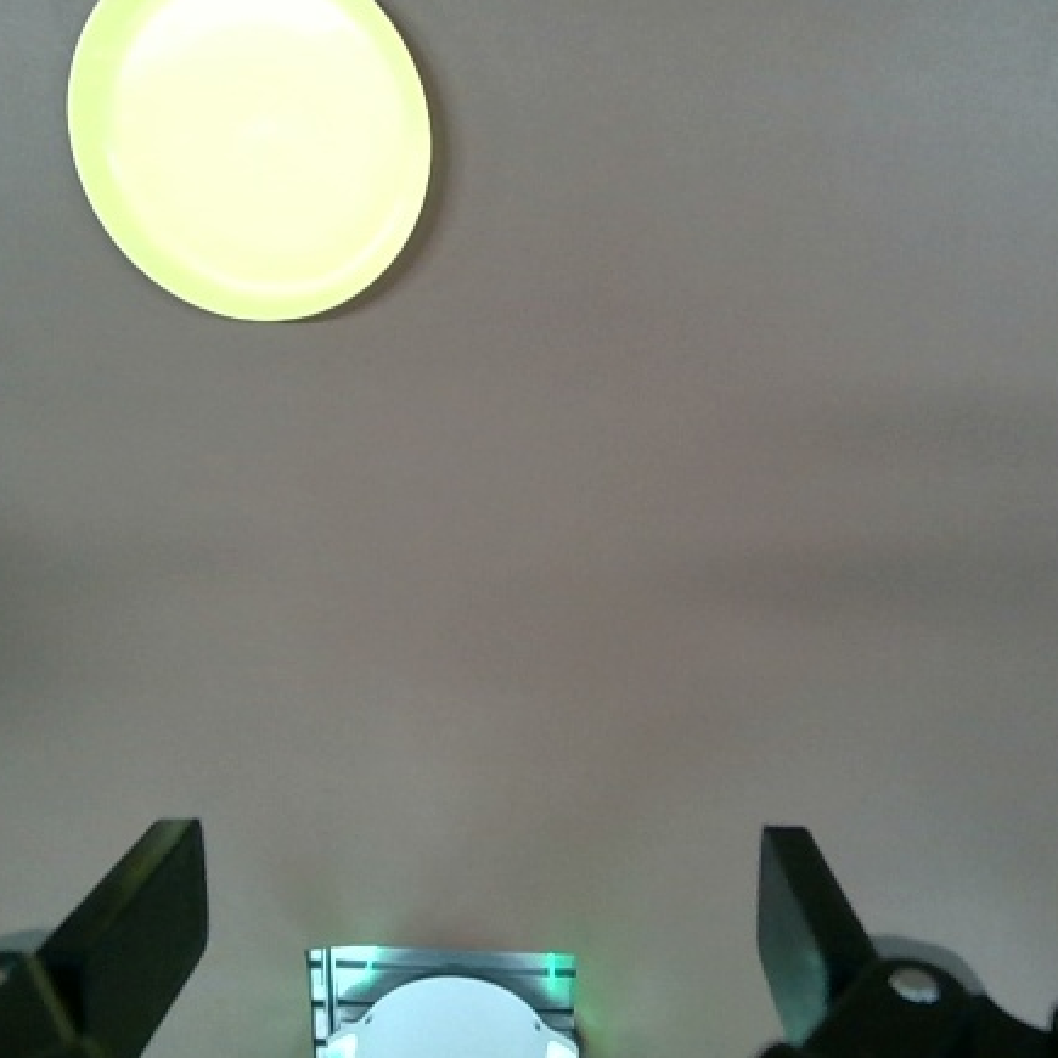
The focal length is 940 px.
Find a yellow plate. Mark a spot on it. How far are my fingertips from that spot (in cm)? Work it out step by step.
Where the fingertips would meet: at (493, 850), depth ≈ 16.4 cm
Yellow plate: at (249, 120), depth ≈ 49.0 cm
Forward = object depth − fingertip depth = 49.0 − 16.4 = 32.6 cm
Right of the fingertips ≈ -15.0 cm
Down from the fingertips ≈ -26.3 cm
Straight-line distance = √(forward² + right² + down²) = √(32.6² + (-15.0)² + (-26.3)²) = 44.5 cm
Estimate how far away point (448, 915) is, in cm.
68.3
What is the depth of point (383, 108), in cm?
48.7
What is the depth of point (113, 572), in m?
0.586
